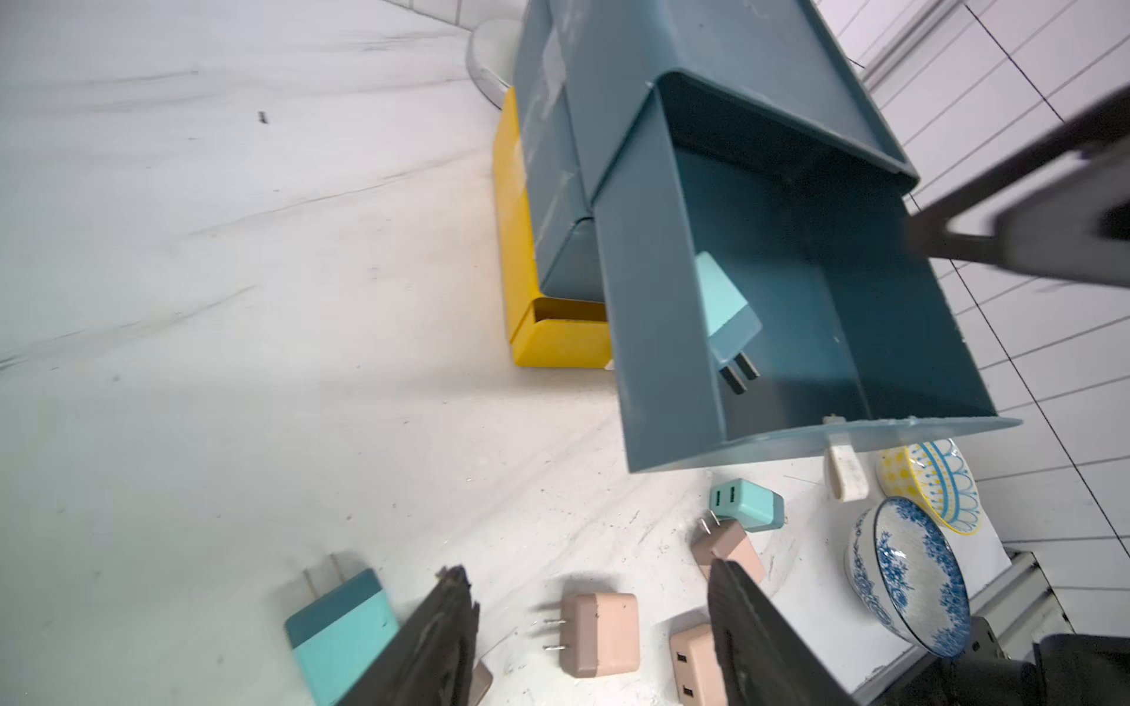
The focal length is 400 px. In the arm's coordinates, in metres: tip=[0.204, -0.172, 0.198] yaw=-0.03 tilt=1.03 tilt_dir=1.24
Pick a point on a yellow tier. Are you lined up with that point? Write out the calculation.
Yellow tier: pixel (531, 275)
Going straight down, the gripper lands at: (441, 578)
Error right in the picture ≈ 0.019 m
Error up in the picture ≈ 0.171 m
Picture right, in the arm's axes = (cos(yaw), sin(yaw)) = (cos(-0.03), sin(-0.03)) = (1.000, -0.030)
Picture up, in the arm's axes = (-sin(yaw), cos(yaw)) = (0.030, 1.000)
Move = error right · picture right + error up · picture up = 0.019 · (1.000, -0.030) + 0.171 · (0.030, 1.000) = (0.024, 0.170) m
New position = tip + move = (0.204, -0.172) + (0.024, 0.170) = (0.228, -0.002) m
Distance to move = √(0.024² + 0.170²) = 0.172 m
Lined up (within 0.02 m)? 0.172 ≥ 0.02, so no
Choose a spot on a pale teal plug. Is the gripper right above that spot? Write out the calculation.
Pale teal plug: pixel (725, 313)
Going straight down, the gripper lands at: (441, 578)
Error right in the picture ≈ 0.074 m
Error up in the picture ≈ 0.095 m
Picture right, in the arm's axes = (cos(yaw), sin(yaw)) = (cos(-0.03), sin(-0.03)) = (1.000, -0.030)
Picture up, in the arm's axes = (-sin(yaw), cos(yaw)) = (0.030, 1.000)
Move = error right · picture right + error up · picture up = 0.074 · (1.000, -0.030) + 0.095 · (0.030, 1.000) = (0.077, 0.093) m
New position = tip + move = (0.204, -0.172) + (0.077, 0.093) = (0.281, -0.079) m
Distance to move = √(0.077² + 0.093²) = 0.121 m
Lined up (within 0.02 m)? 0.121 ≥ 0.02, so no
